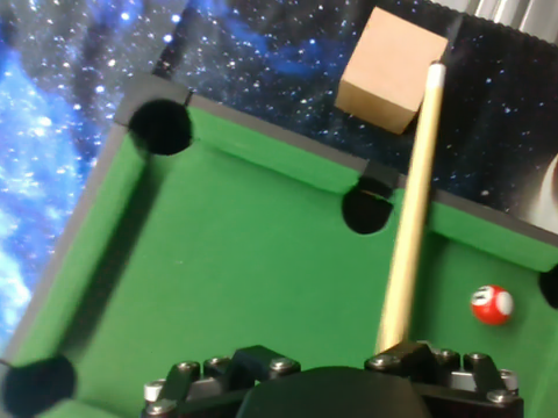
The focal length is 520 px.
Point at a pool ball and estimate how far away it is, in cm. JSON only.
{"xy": [492, 302], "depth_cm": 33.0}
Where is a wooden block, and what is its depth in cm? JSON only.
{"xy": [399, 48], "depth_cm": 36.8}
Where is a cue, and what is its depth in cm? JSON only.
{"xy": [401, 283], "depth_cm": 32.0}
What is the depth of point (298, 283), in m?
0.345
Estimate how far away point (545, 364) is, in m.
0.346
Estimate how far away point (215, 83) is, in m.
0.414
